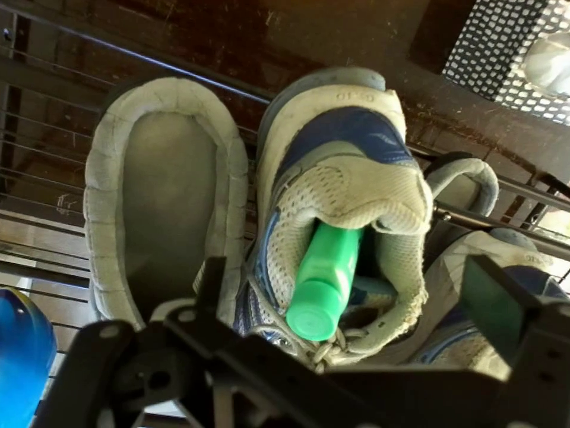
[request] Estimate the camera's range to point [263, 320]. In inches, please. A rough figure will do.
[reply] 11 in
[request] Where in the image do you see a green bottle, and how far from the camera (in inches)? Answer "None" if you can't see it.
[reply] [329, 273], 8 in
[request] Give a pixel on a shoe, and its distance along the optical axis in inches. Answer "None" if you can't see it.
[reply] [348, 131], 8 in
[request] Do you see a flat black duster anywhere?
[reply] no
